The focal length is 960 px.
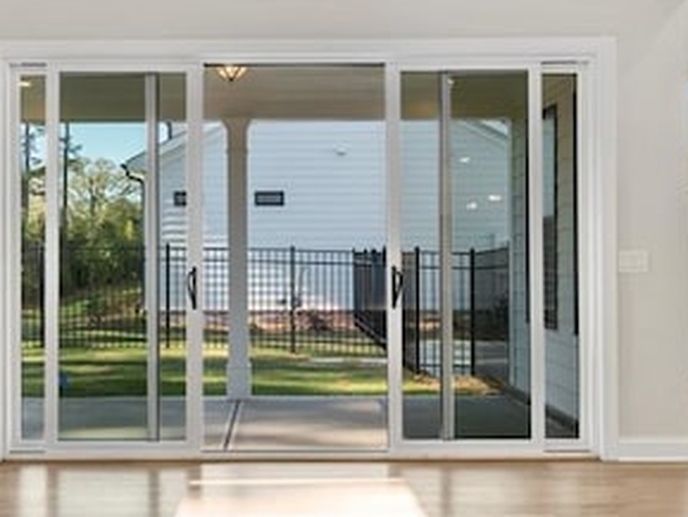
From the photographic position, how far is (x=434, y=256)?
565 cm

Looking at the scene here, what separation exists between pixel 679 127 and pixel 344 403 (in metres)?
3.68

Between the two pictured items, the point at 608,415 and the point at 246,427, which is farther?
the point at 246,427

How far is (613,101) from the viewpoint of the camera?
5531mm

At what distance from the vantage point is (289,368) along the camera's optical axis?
1056 cm

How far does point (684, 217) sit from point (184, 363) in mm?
2959

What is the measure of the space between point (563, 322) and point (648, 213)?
2.56 feet

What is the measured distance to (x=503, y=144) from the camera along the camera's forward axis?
5.66 m

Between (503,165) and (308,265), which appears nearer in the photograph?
(503,165)

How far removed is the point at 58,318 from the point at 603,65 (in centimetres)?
343

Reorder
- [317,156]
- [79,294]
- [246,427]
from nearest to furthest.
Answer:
1. [79,294]
2. [246,427]
3. [317,156]

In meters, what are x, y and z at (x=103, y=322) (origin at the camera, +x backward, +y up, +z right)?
(-5.49, -0.37, -1.40)

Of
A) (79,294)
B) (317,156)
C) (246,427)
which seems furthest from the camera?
(317,156)

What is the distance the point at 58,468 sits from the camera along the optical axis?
5200mm

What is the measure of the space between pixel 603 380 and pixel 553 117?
153 cm

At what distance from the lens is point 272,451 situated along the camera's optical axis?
5.61 metres

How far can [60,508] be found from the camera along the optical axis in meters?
4.30

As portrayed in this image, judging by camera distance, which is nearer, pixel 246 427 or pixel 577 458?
pixel 577 458

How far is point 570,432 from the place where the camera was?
564cm

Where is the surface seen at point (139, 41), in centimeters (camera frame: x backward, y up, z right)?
(-544, 124, -118)

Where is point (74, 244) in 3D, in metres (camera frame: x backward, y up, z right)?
(-5.47, 0.08, -1.56)

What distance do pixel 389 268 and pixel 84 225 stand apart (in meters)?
1.78

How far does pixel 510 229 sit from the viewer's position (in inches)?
223
